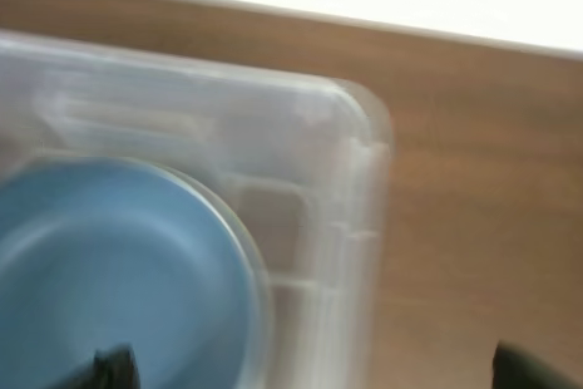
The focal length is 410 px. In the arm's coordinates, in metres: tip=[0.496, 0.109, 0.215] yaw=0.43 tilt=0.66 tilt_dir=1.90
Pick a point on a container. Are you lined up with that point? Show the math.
Container: pixel (23, 101)
Spot straight below the gripper: (283, 333)
Error right in the picture ~ -0.163 m
Error up in the picture ~ 0.139 m
Picture right, in the arm's axes = (cos(yaw), sin(yaw)) = (cos(0.43), sin(0.43)) = (0.909, 0.417)
Picture up, in the arm's axes = (-sin(yaw), cos(yaw)) = (-0.417, 0.909)
Move = error right * picture right + error up * picture up = -0.163 * (0.909, 0.417) + 0.139 * (-0.417, 0.909) = (-0.206, 0.058) m
New position = tip + move = (0.496, 0.109) + (-0.206, 0.058) = (0.290, 0.167) m
Distance to move = sqrt((-0.206)**2 + 0.058**2) = 0.214 m
Lined up (within 0.02 m)? 0.214 >= 0.02, so no
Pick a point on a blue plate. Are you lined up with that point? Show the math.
Blue plate: pixel (89, 261)
Spot straight below the gripper: (283, 333)
Error right in the picture ~ -0.138 m
Error up in the picture ~ 0.049 m
Picture right, in the arm's axes = (cos(yaw), sin(yaw)) = (cos(0.43), sin(0.43)) = (0.909, 0.417)
Picture up, in the arm's axes = (-sin(yaw), cos(yaw)) = (-0.417, 0.909)
Move = error right * picture right + error up * picture up = -0.138 * (0.909, 0.417) + 0.049 * (-0.417, 0.909) = (-0.146, -0.013) m
New position = tip + move = (0.496, 0.109) + (-0.146, -0.013) = (0.350, 0.096) m
Distance to move = sqrt((-0.146)**2 + (-0.013)**2) = 0.147 m
Lined up (within 0.02 m)? 0.147 >= 0.02, so no
